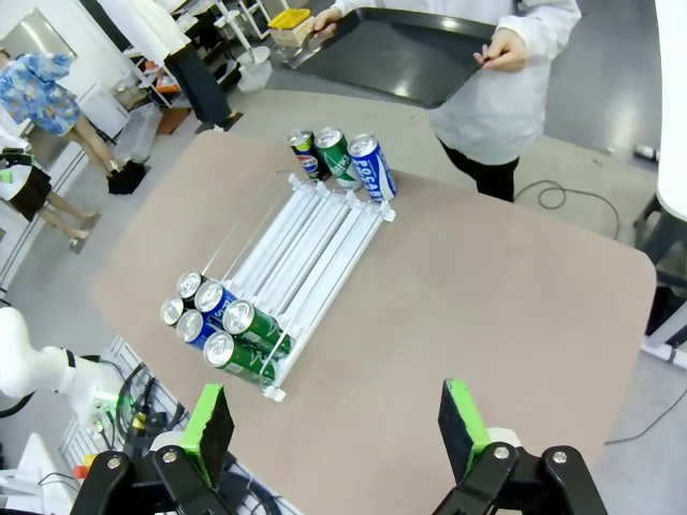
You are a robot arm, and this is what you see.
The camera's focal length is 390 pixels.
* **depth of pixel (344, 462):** 20.6in
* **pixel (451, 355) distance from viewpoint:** 21.4in
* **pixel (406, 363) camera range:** 22.1in
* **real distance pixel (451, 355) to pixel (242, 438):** 14.4in
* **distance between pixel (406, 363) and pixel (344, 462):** 6.9in
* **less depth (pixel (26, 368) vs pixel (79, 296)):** Pixel (26, 368)
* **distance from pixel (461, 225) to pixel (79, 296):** 109.6in
